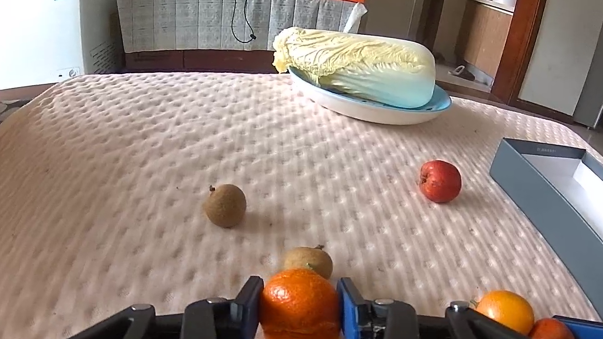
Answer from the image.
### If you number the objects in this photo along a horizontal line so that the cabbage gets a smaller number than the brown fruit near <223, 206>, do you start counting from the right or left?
right

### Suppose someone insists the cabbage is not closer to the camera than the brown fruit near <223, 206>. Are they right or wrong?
right

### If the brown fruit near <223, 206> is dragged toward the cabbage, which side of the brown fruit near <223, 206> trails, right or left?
left

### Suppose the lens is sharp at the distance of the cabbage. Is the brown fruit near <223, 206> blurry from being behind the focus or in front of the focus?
in front of the focus

